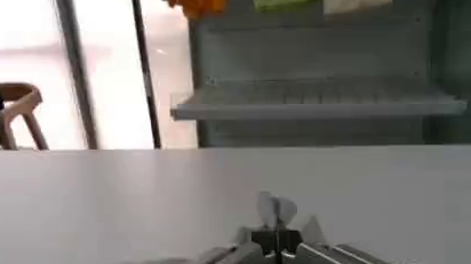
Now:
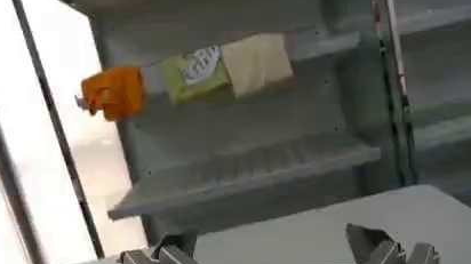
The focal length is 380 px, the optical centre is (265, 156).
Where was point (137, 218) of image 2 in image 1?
[194, 123]
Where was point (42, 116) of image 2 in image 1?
[116, 3]
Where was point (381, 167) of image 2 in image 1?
[461, 123]
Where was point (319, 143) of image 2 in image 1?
[396, 85]
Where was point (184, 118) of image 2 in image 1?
[258, 31]
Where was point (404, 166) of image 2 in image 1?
out of view
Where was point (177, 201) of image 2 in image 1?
[240, 114]
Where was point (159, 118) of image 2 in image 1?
[233, 26]
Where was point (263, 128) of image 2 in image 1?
[338, 58]
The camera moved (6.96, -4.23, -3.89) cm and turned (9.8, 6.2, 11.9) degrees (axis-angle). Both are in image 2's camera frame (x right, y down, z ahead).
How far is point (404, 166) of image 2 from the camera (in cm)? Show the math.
Same point in image 1: out of view, so can't triangulate
Depth ≈ 111.7 cm
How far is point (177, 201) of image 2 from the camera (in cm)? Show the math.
Same point in image 1: (240, 114)
Lens distortion: small
Without the rotation = (240, 114) rotated by (-9.8, -6.2, -11.9) degrees = (197, 189)
Parallax in x = 197 - 177 = 20 px
Pixels from centre = 197 - 265 = -68 px
Depth = (focal length · move right - pixels from centre · move ahead) / parallax = (380 · 6.96 - (-68) · (-3.89)) / 20 = (2644.8 - 264.52) / 20 = 2380.28 / 20 = 119.0 cm
